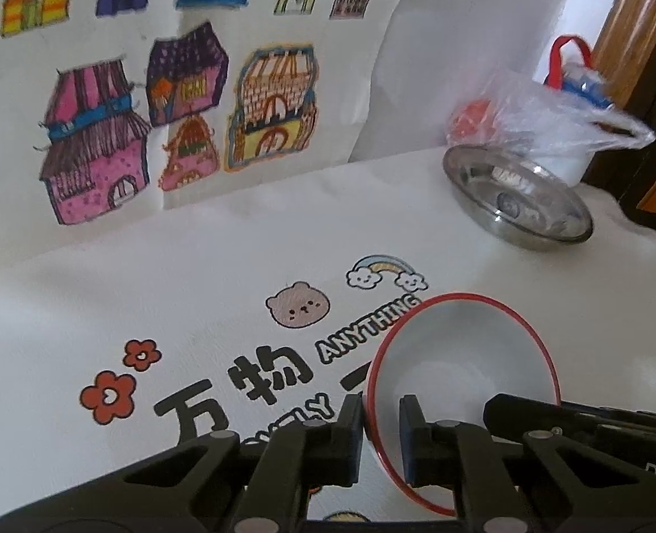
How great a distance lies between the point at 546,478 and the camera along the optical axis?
6.7cm

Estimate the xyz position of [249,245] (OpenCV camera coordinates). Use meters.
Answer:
(-0.056, -0.015, 0.296)

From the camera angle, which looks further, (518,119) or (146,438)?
(518,119)

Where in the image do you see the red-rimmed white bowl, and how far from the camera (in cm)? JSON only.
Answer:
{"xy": [462, 362], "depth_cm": 17.2}

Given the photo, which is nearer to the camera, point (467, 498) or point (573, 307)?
point (467, 498)

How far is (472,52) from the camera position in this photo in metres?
0.423

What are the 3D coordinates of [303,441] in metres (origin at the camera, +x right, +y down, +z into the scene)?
(-0.007, 0.041, 0.094)

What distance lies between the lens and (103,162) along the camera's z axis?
253 millimetres

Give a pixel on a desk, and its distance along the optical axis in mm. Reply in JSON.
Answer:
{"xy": [632, 311], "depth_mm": 326}

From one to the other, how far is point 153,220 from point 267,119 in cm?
11.6

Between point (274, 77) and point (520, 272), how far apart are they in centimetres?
25.5

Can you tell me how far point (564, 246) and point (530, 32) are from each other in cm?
31.0

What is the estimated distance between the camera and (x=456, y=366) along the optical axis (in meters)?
0.171

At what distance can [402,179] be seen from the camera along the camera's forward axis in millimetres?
408

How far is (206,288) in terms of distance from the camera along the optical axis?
0.258 metres

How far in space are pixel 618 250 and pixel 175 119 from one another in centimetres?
46.2

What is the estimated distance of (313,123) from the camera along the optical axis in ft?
1.150

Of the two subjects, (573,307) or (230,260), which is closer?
(230,260)

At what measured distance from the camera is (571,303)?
12.41 inches
